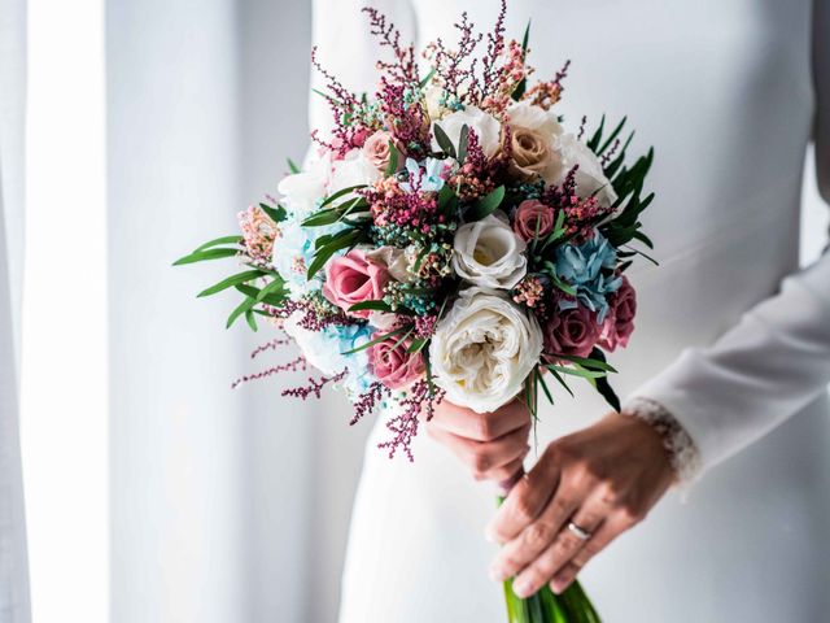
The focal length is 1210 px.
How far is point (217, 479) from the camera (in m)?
1.15
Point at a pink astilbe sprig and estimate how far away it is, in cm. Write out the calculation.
Pixel: (341, 114)
Edge pixels: (315, 46), (350, 148)
Apparent size = sqrt((350 - 315)^2 + (148 - 46)^2) = 108 px
Real size: about 7.2 cm
Depth = focal length * real size / apparent size = 1210 * 7.2 / 108 = 80.7 cm
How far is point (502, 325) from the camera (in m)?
0.76
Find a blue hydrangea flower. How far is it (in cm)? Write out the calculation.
Pixel: (589, 273)
Edge pixels: (585, 242), (597, 321)
Apparent size = sqrt((597 - 585)^2 + (321 - 242)^2) = 80 px
Real size: about 5.1 cm
Depth = focal length * real size / apparent size = 1210 * 5.1 / 80 = 77.1 cm
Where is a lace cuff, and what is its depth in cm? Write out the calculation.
Pixel: (668, 435)
Edge pixels: (637, 396), (698, 474)
Apparent size = sqrt((698 - 637)^2 + (474 - 396)^2) = 99 px
Real size: about 7.6 cm
Depth = focal length * real size / apparent size = 1210 * 7.6 / 99 = 92.9 cm
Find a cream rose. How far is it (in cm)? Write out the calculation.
Pixel: (484, 351)
Edge pixels: (466, 405), (502, 296)
Apparent size = sqrt((502 - 466)^2 + (405 - 296)^2) = 115 px
Real size: about 7.2 cm
Depth = focal length * real size / apparent size = 1210 * 7.2 / 115 = 75.8 cm
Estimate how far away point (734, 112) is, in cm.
97.5
